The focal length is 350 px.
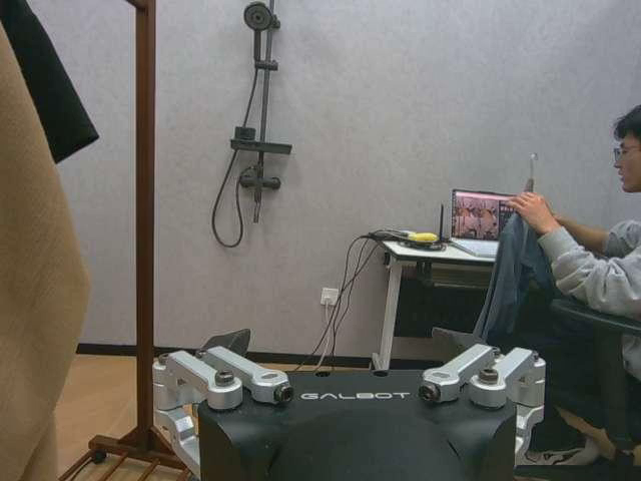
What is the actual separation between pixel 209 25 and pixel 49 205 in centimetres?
149.4

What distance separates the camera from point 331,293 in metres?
1.743

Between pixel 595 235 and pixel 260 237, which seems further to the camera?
pixel 260 237

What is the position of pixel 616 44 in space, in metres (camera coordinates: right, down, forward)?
(1.447, -0.932, 1.675)

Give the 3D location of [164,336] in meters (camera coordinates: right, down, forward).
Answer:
(-0.713, 0.462, 1.718)

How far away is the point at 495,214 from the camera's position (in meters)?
1.599

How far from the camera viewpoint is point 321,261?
171.8cm

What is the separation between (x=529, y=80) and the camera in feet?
5.477

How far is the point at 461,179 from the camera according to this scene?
1712mm

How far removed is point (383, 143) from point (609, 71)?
45.16 inches

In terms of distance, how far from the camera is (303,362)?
1.784 m

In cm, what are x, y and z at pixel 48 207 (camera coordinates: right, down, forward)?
(-28.0, -3.6, 37.5)

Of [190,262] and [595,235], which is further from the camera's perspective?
[190,262]

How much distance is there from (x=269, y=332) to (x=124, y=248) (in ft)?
2.617

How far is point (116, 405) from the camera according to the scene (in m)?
1.411

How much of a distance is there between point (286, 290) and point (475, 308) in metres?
0.877

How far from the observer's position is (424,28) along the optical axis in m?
1.604

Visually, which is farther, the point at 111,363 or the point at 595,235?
the point at 111,363

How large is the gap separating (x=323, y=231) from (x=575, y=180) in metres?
1.291

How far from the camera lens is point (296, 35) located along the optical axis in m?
1.573

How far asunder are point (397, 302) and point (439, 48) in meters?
1.186
